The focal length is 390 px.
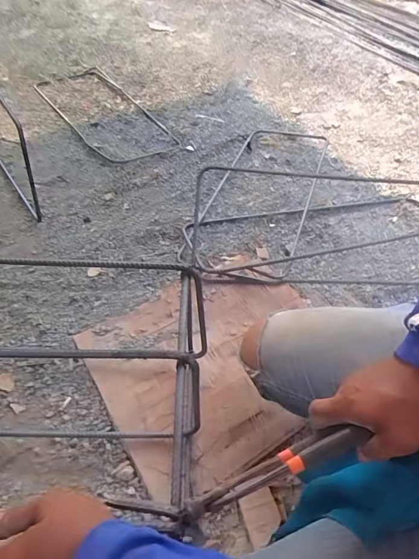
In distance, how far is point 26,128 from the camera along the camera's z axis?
1.24 m

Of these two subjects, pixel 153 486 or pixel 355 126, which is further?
pixel 355 126

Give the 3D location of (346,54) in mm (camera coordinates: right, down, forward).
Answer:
(714, -1174, 2058)

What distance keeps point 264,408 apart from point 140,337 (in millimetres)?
279

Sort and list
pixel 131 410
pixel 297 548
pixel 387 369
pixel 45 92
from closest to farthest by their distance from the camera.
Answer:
pixel 387 369
pixel 297 548
pixel 131 410
pixel 45 92

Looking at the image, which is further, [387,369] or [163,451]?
[163,451]

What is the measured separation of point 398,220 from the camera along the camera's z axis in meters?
1.13

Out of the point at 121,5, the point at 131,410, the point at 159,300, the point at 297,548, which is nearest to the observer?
the point at 297,548

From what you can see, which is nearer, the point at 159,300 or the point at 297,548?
the point at 297,548

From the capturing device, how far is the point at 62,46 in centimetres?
157.3

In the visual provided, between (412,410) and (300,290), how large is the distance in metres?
0.60

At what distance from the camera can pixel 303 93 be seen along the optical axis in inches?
66.99

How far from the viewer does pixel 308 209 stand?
3.641 ft

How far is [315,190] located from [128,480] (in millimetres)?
920

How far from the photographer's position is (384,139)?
146.5 cm

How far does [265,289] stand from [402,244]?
44.3 centimetres

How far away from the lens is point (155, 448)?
0.65m

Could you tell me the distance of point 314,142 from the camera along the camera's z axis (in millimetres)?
1396

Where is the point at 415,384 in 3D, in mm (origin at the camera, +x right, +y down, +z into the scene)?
(177, 91, 339)

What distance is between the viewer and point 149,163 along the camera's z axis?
121.2cm

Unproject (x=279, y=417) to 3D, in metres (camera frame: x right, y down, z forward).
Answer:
(0.125, 0.247, 0.705)

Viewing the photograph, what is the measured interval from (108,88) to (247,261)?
93.8cm

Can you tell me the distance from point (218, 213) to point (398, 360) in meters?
0.77
